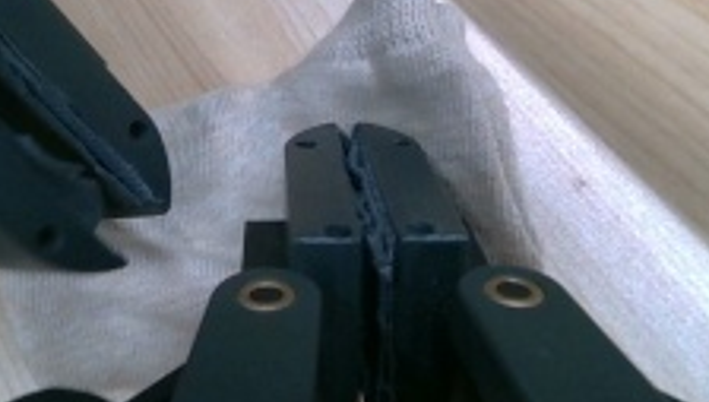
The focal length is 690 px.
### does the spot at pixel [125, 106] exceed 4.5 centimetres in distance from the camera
yes

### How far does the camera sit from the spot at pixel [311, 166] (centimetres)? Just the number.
8

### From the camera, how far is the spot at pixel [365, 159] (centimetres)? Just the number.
8

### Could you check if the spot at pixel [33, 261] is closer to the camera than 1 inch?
no

